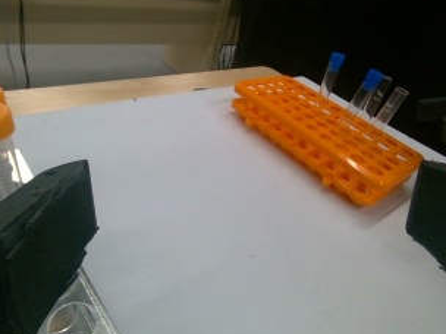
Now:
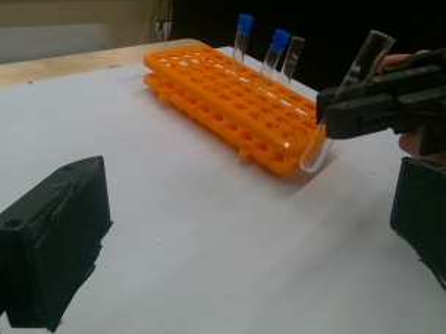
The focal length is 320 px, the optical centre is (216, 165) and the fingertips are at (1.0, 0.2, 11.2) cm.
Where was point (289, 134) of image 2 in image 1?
[373, 166]
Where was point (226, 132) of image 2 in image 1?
[310, 159]
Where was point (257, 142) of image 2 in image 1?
[339, 172]
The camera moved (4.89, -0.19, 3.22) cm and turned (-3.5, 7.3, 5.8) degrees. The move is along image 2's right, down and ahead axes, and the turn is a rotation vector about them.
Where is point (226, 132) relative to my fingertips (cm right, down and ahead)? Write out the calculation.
Same point in image 1: (310, 159)
Lens distortion: small
With the camera's turn undone = (310, 159) rotated by (3.5, -7.3, -5.8) degrees = (265, 133)
Parallax in x = 265 − 226 = 39 px
Pixels from centre = 265 − 216 = 49 px
Depth = (focal length × move right − pixels from centre × move ahead) ÷ parallax = (320 × 4.89 − 49 × 3.22) ÷ 39 = (1564.8 − 157.78) ÷ 39 = 1407.02 ÷ 39 = 36.1 cm
Right of the camera = (x − centre x) × depth ÷ focal length = (226 − 216) × 36.1 ÷ 320 = 1.1 cm
Down from the camera = (y − centre y) × depth ÷ focal length = (132 − 165) × 36.1 ÷ 320 = -3.7 cm
From the fingertips = (right, down, depth) − fingertips = (1.1, -3.7, 36.1) − (1.0, 0.2, 11.2) = (0.1, -3.9, 24.9) cm
Would closing now pinch that exact spot? no
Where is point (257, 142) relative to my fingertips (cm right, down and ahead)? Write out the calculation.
Same point in image 1: (339, 172)
Lens distortion: small
With the camera's turn undone = (339, 172) rotated by (3.5, -7.3, -5.8) degrees = (293, 143)
Parallax in x = 293 − 257 = 36 px
Pixels from centre = 293 − 216 = 77 px
Depth = (focal length × move right − pixels from centre × move ahead) ÷ parallax = (320 × 4.89 − 77 × 3.22) ÷ 36 = (1564.8 − 247.94) ÷ 36 = 1316.86 ÷ 36 = 36.6 cm
Right of the camera = (x − centre x) × depth ÷ focal length = (257 − 216) × 36.6 ÷ 320 = 4.7 cm
Down from the camera = (y − centre y) × depth ÷ focal length = (142 − 165) × 36.6 ÷ 320 = -2.6 cm
From the fingertips = (right, down, depth) − fingertips = (4.7, -2.6, 36.6) − (1.0, 0.2, 11.2) = (3.7, -2.8, 25.4) cm
Would closing now pinch that exact spot? no
